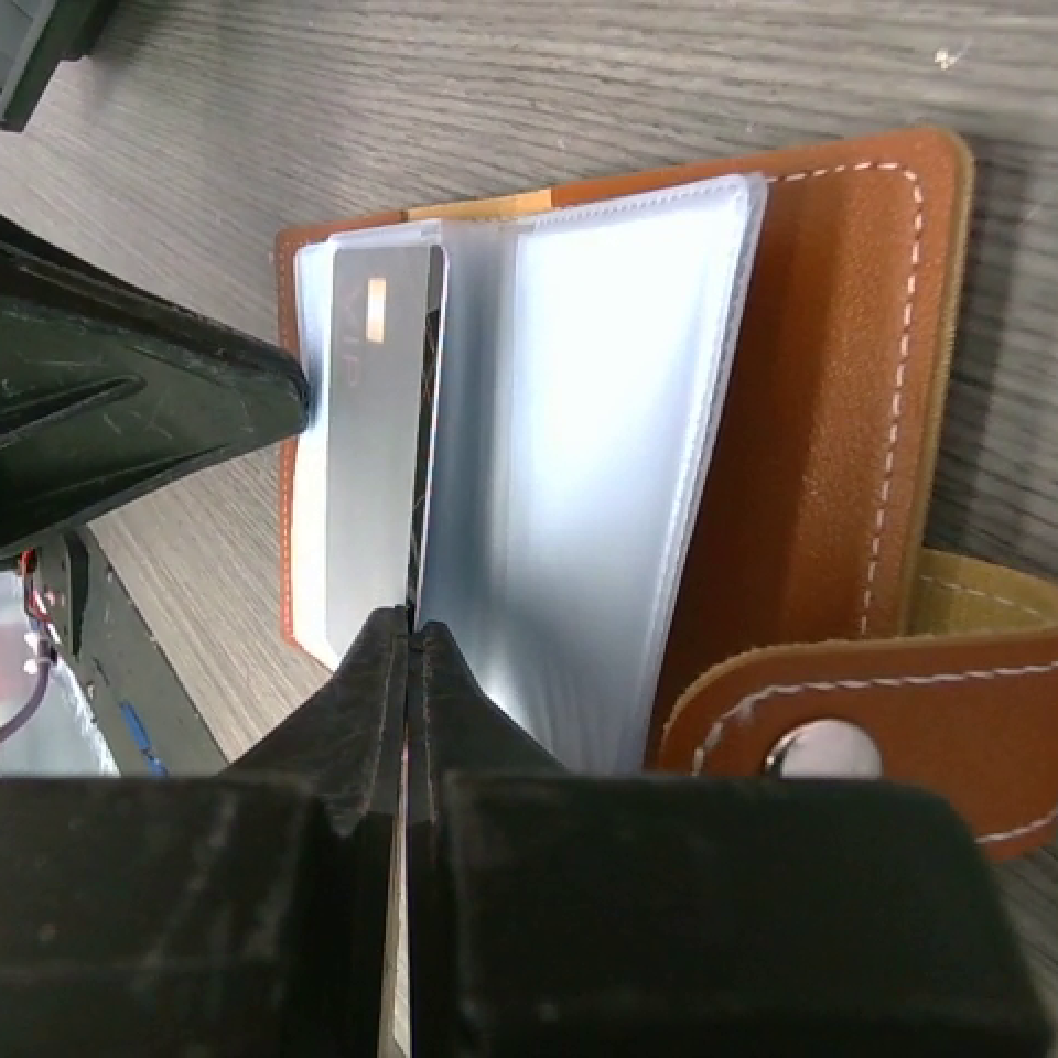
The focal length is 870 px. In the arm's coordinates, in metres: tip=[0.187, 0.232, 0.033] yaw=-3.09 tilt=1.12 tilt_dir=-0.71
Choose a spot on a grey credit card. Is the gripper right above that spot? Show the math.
Grey credit card: pixel (389, 287)
Going straight down, the gripper lands at: (500, 613)
Offset right in the image ~ -0.008 m
Offset up in the image ~ 0.058 m
Image right, in the arm's axes = (cos(yaw), sin(yaw)) = (cos(-3.09), sin(-3.09)) = (-0.999, -0.052)
Image up, in the arm's axes = (-sin(yaw), cos(yaw)) = (0.052, -0.999)
Move = offset right * image right + offset up * image up = -0.008 * (-0.999, -0.052) + 0.058 * (0.052, -0.999) = (0.011, -0.058) m
New position = tip + move = (0.187, 0.232) + (0.011, -0.058) = (0.198, 0.174) m
Distance to move = sqrt(0.011**2 + (-0.058)**2) = 0.059 m
Lined up (within 0.02 m)? 0.059 >= 0.02, so no
